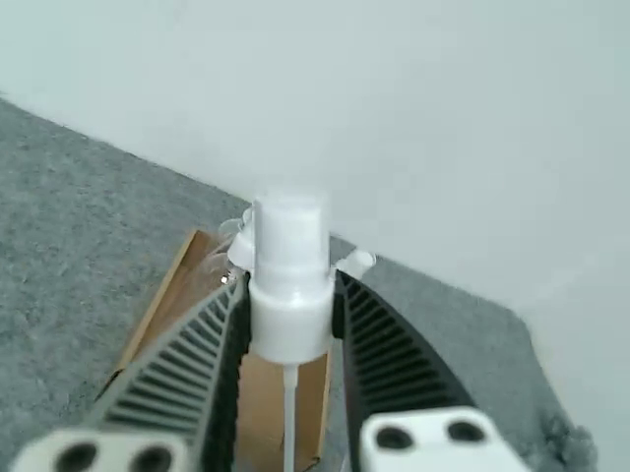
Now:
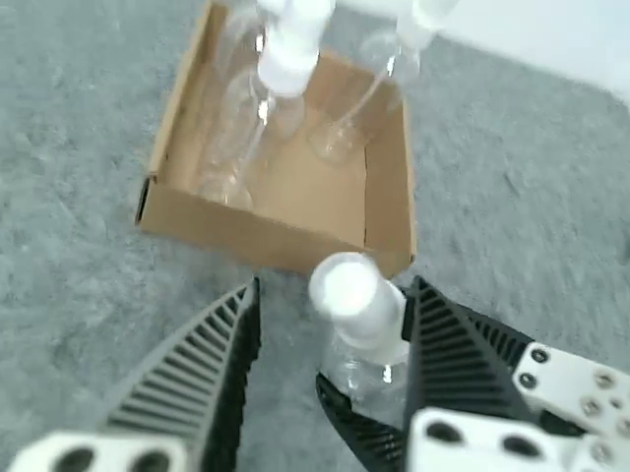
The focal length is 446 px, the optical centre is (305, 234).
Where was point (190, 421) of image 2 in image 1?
on the gripper
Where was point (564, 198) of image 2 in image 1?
hidden
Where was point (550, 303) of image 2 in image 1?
out of view
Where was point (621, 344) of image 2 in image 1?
out of view
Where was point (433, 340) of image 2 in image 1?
on the gripper
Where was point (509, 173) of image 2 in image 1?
hidden
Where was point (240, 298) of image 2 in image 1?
on the gripper
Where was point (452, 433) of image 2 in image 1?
on the gripper
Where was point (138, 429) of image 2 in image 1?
on the gripper
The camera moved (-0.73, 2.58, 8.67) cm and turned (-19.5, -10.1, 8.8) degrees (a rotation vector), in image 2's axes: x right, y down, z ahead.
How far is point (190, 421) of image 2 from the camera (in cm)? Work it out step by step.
In image 1: it moves with the camera, so can't triangulate
Depth by eye ≈ 8.0 cm
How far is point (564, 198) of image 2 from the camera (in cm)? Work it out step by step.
In image 1: hidden, so can't triangulate
Depth by eye ≈ 44.9 cm
